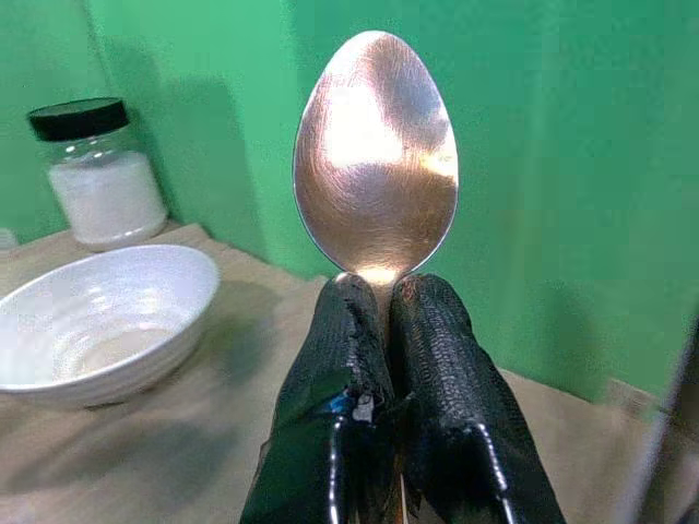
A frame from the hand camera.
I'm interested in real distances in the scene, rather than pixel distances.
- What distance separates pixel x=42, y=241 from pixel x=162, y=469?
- 41.9 centimetres
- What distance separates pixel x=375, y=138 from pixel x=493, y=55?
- 13.3 centimetres
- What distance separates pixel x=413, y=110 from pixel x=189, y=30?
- 34.1 centimetres
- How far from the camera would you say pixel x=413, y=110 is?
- 11.3 centimetres
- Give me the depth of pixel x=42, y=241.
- 53.9 centimetres
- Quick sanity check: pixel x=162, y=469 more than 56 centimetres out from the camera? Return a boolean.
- false
